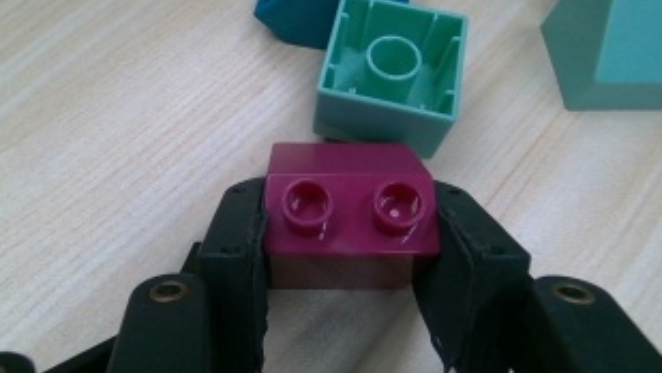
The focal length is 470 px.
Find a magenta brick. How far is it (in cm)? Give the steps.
Location: (350, 234)
Edges: (268, 215), (435, 215)
Span in pixels = 435 - 268 = 167 px
True span ≈ 2.9 cm
Distance = focal length * true span / span in pixels = 470 * 2.9 / 167 = 8.2 cm
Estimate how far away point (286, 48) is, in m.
0.138
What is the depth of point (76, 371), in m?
0.065
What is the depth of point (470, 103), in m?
0.132
